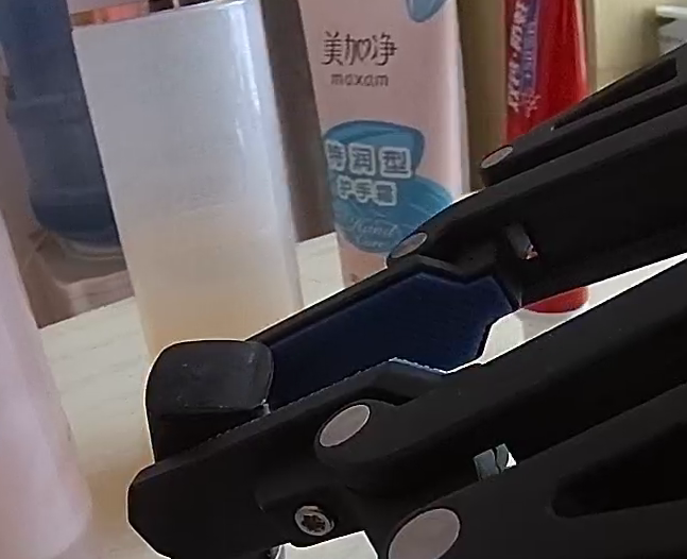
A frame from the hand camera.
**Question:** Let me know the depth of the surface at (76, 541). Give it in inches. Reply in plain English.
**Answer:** The surface at (76, 541) has a depth from the camera of 7.3 in.

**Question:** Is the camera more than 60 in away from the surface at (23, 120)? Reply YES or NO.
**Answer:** NO

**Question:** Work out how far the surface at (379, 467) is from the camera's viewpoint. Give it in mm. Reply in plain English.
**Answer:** The camera is separated from the surface at (379, 467) by 83 mm.

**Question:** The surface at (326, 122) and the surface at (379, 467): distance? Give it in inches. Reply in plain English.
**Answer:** From the surface at (326, 122) to the surface at (379, 467) it is 6.7 in.

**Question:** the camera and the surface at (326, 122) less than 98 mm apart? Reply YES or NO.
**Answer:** NO

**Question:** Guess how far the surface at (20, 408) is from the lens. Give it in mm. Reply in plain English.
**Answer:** The camera is separated from the surface at (20, 408) by 165 mm.

